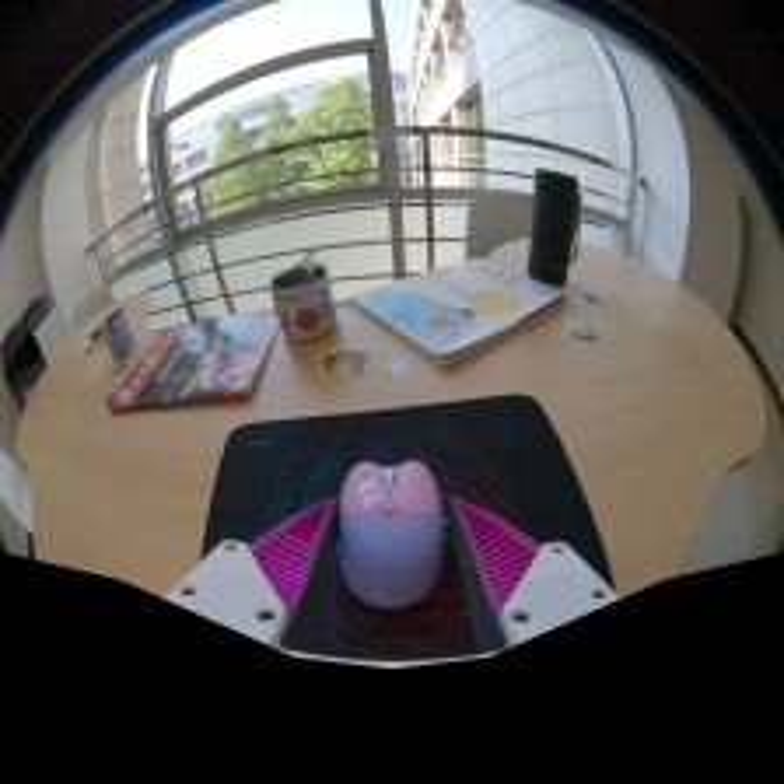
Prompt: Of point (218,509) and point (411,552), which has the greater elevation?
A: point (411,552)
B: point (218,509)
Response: A: point (411,552)

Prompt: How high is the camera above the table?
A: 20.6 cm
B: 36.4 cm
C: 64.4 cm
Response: A: 20.6 cm

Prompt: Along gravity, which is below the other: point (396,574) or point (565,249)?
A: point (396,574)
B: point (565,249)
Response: A: point (396,574)

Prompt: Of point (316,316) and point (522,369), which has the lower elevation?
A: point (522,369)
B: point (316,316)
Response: A: point (522,369)

